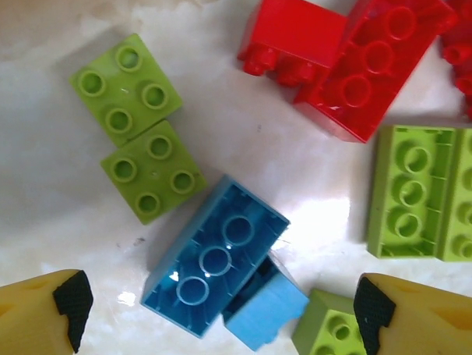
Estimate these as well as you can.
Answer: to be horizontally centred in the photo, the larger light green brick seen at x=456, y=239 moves left.
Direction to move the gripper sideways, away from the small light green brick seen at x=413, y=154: left.
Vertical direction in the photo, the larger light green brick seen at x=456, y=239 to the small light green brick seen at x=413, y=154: up.
